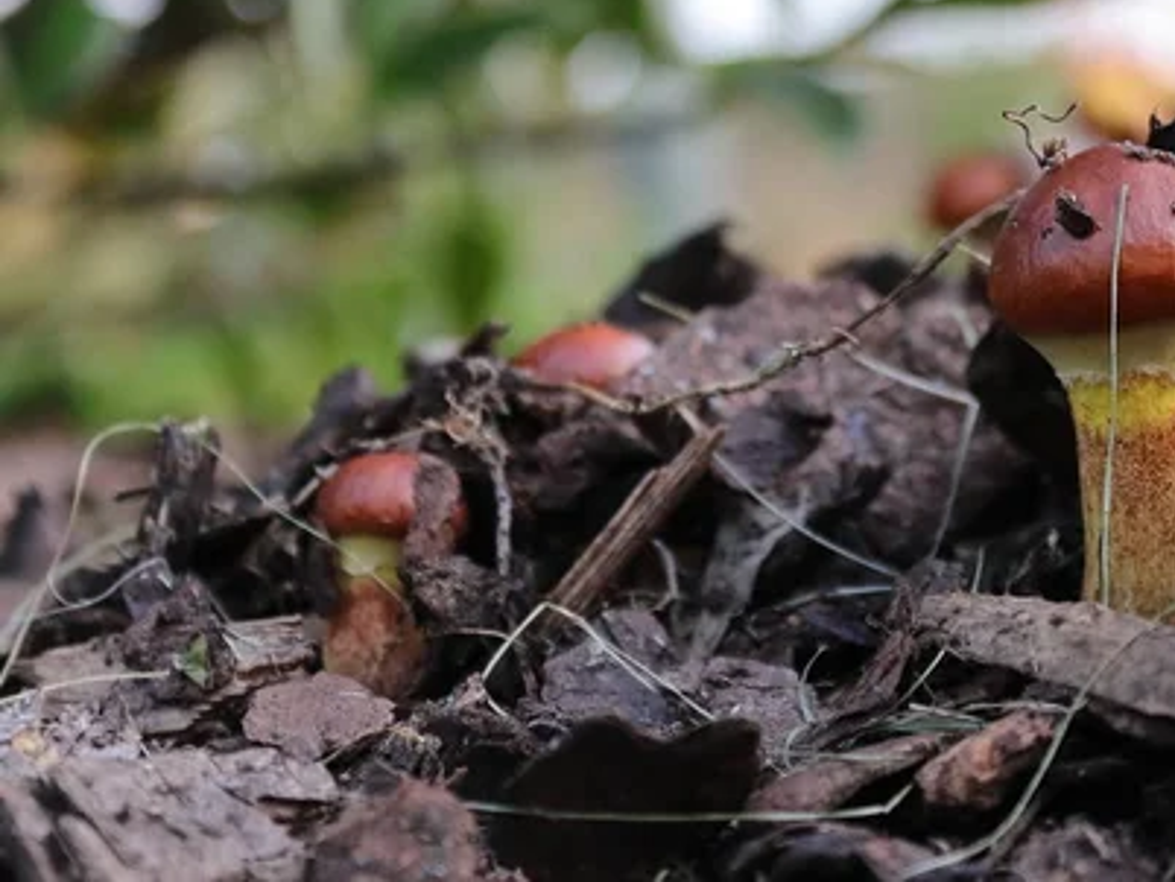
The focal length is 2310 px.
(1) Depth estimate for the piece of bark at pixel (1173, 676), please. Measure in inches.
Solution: 11.6 in
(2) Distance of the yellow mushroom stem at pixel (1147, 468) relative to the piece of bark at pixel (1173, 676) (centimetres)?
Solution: 4.5 cm
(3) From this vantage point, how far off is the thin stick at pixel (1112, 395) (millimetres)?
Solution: 329 mm
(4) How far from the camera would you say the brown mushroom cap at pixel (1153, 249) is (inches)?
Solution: 12.4 in
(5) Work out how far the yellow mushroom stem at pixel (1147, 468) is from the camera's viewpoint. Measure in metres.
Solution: 0.333 m
